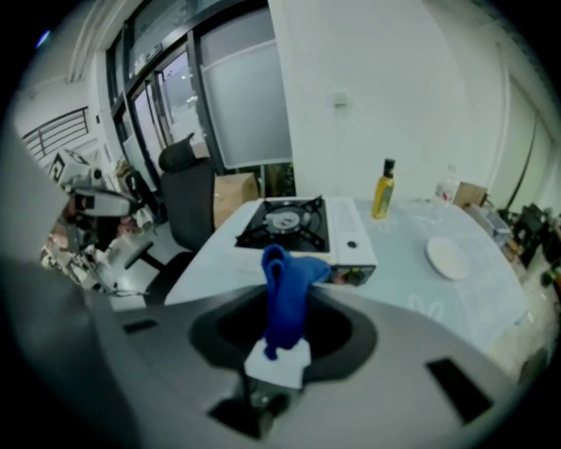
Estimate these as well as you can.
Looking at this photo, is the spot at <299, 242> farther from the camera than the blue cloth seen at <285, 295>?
Yes

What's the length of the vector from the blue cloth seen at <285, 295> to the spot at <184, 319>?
6.6 centimeters

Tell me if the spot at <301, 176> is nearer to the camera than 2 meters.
Yes

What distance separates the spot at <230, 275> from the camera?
31.8 centimeters

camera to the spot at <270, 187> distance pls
185.7 centimeters

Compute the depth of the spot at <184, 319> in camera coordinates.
4.6 centimeters

